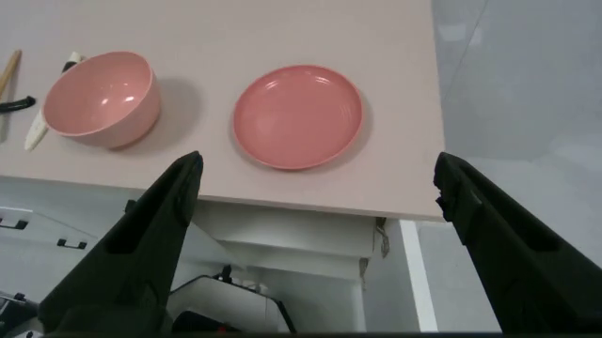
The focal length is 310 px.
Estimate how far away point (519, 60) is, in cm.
82.0
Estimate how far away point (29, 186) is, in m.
0.459
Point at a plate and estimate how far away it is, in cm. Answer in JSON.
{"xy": [296, 115], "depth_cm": 42.2}
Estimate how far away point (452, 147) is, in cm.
112.3
